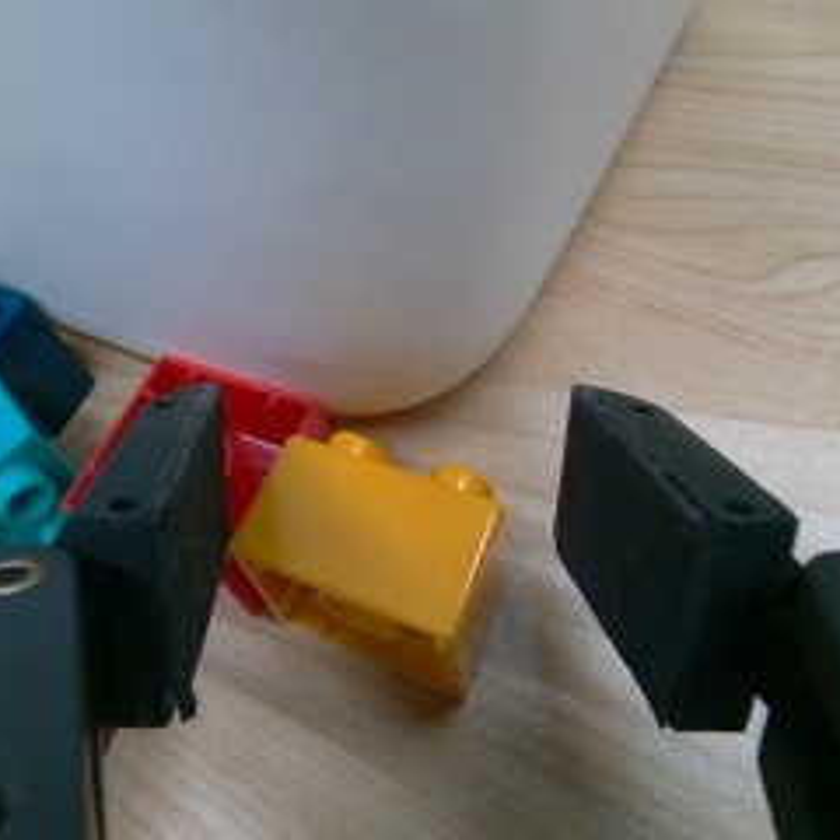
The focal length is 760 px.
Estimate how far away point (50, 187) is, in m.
0.107
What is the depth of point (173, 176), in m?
0.092
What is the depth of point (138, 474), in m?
0.080
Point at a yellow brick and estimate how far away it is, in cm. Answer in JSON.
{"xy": [372, 558], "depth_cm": 9.5}
